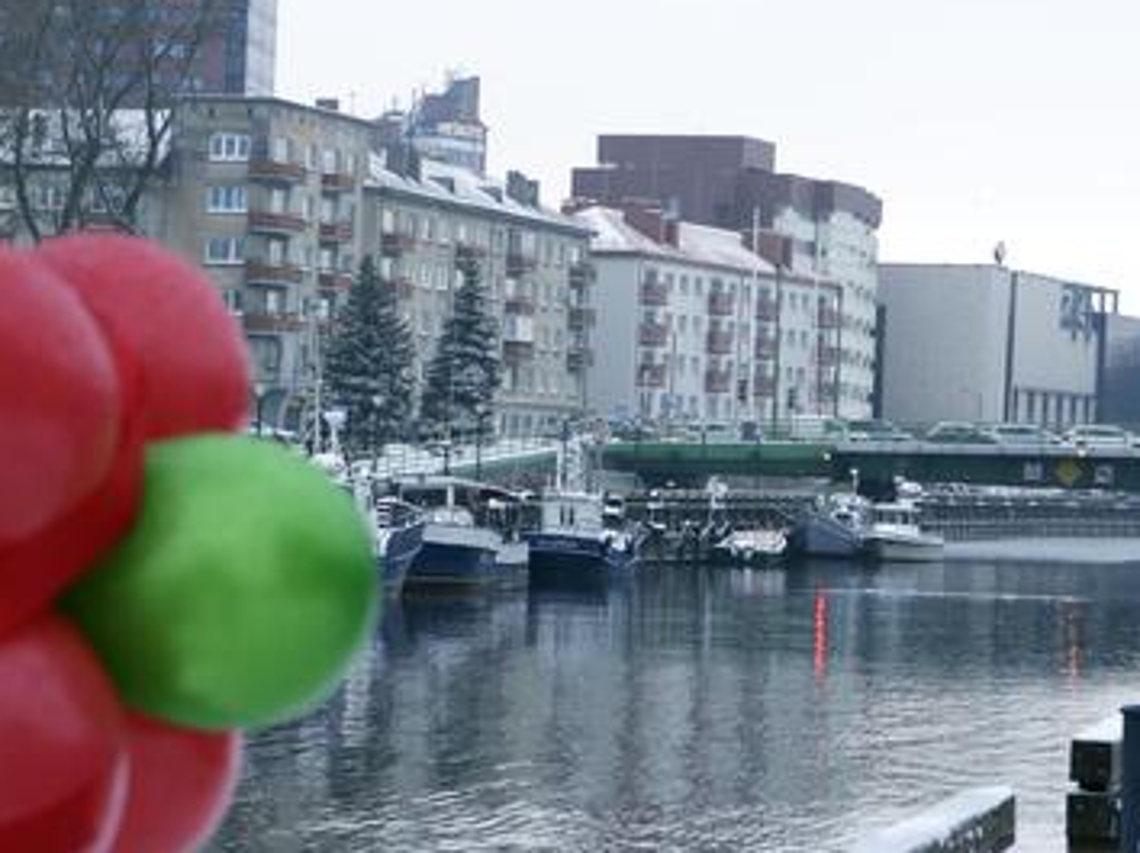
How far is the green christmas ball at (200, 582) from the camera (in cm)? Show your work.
Edge pixels: (64, 596), (381, 594)
True span ~ 28.8 cm
Span in the image = sqrt((381 - 64)**2 + (596 - 594)**2) = 317 px
Focal length ~ 3010 px
Distance = focal length * true span / span in the image = 3010 * 28.8 / 317 = 273.5 cm
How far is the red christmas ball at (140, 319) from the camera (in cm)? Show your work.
Edge pixels: (106, 231), (217, 433)
True span ~ 22.4 cm
Span in the image = sqrt((217 - 106)**2 + (433 - 231)**2) = 230 px
Distance = focal length * true span / span in the image = 3010 * 22.4 / 230 = 293.1 cm
